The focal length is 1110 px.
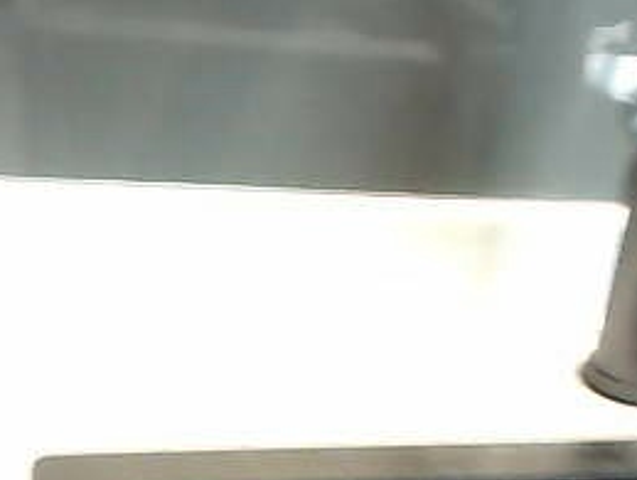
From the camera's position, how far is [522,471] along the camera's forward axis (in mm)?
380

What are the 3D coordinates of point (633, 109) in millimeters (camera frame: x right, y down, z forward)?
(105, -43, 374)

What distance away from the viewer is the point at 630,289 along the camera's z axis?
44.1 cm

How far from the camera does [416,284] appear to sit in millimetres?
492

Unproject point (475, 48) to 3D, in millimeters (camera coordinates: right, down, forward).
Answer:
(68, -83, 493)

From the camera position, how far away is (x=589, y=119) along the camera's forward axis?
513 millimetres

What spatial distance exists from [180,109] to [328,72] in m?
0.064

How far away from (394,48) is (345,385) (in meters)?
0.148

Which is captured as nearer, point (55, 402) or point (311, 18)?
point (55, 402)

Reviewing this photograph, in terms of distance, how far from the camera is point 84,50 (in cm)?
46.1

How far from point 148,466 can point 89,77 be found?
17.6 cm

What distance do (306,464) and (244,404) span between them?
5.0 cm

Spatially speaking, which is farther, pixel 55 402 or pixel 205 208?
pixel 205 208

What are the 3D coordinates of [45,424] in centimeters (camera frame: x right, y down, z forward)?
(-9.5, 6.4, 38.7)

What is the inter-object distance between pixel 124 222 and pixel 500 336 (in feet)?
0.568

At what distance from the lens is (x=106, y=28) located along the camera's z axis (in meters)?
0.459

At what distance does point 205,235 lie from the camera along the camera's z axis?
1.546ft

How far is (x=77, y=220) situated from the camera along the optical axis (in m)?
0.461

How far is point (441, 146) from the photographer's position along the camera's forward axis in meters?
0.506

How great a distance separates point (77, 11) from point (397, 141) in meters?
0.144
